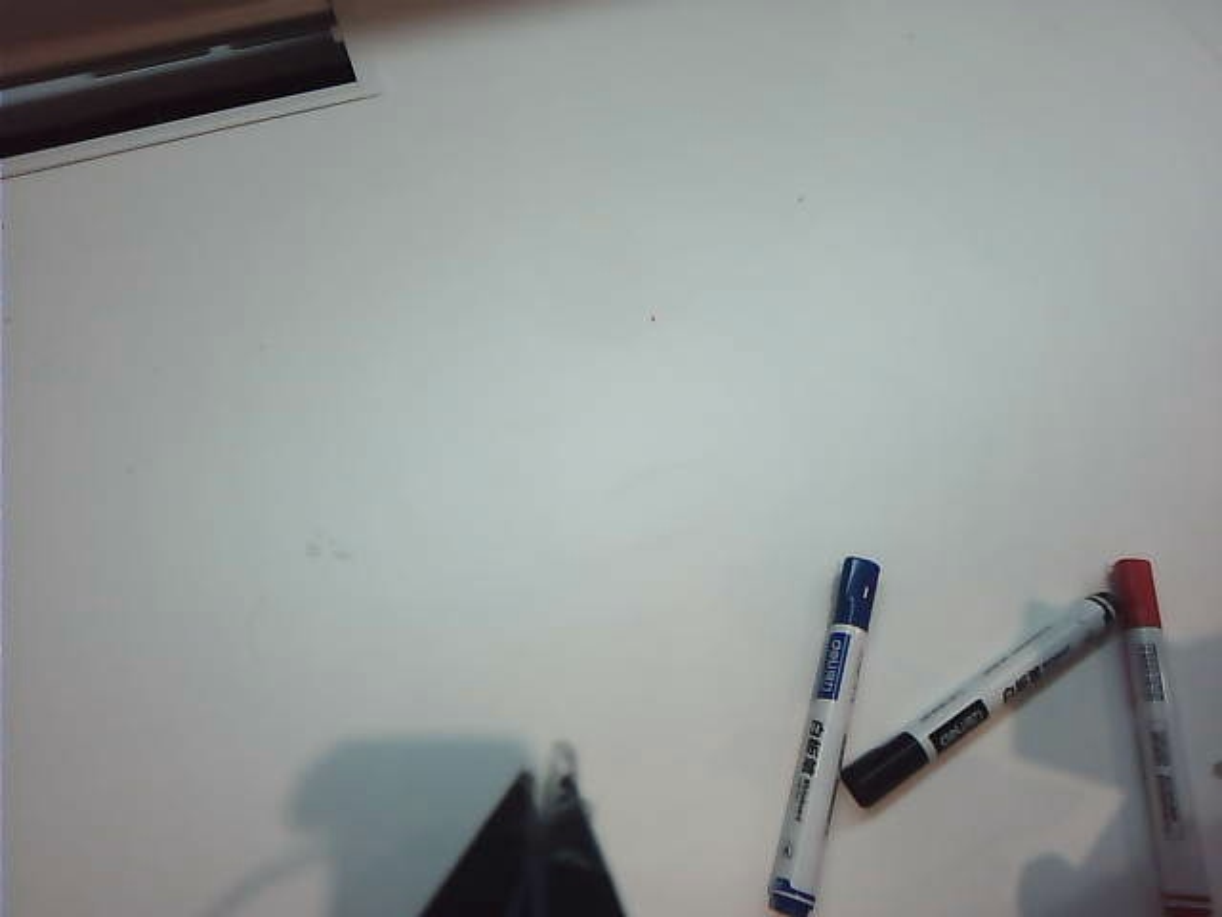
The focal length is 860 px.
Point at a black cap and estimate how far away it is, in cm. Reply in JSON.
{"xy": [898, 759], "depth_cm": 34.1}
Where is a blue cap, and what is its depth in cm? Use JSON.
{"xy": [860, 574], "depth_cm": 37.5}
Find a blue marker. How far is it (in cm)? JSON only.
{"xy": [808, 812], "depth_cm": 33.1}
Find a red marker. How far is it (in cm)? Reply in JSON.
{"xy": [1165, 763], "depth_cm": 35.0}
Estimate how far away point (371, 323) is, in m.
0.437
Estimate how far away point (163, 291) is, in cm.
44.1
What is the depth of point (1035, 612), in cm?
38.3
